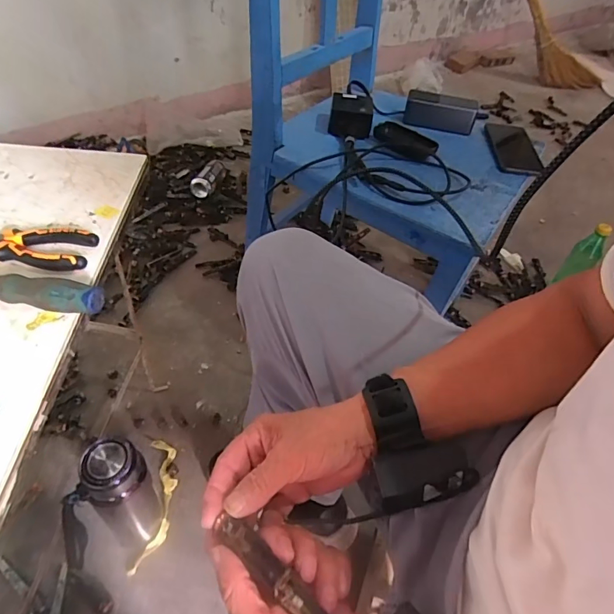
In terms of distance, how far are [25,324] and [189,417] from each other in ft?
1.54

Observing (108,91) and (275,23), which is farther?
(108,91)

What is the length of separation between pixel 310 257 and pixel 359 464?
20.5 cm

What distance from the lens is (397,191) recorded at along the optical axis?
2.030 ft

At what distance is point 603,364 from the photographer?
10.03 inches

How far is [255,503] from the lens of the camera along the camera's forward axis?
32.1 cm

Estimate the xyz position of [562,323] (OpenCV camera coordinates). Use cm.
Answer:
(20.3, 1.2, 34.9)

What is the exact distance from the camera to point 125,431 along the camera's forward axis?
2.602 ft

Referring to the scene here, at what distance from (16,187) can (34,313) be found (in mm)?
212

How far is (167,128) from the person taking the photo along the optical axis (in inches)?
51.85

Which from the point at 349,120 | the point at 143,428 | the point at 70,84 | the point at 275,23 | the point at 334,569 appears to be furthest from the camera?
the point at 70,84

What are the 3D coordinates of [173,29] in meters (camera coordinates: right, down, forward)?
(-0.379, -0.786, 1.174)

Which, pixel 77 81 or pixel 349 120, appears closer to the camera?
pixel 349 120

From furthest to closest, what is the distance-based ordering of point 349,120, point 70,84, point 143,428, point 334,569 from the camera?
1. point 70,84
2. point 143,428
3. point 349,120
4. point 334,569

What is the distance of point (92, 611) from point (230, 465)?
0.48 m

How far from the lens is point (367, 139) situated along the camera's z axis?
703mm

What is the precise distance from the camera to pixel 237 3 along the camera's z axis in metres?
1.13

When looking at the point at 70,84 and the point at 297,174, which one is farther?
the point at 70,84

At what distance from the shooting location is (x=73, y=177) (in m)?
0.54

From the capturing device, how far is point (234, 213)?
1141 millimetres

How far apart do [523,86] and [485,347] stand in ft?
4.76

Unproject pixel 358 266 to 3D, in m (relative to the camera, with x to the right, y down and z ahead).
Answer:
(0.054, -0.044, 0.456)

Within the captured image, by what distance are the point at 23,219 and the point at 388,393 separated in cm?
44.0
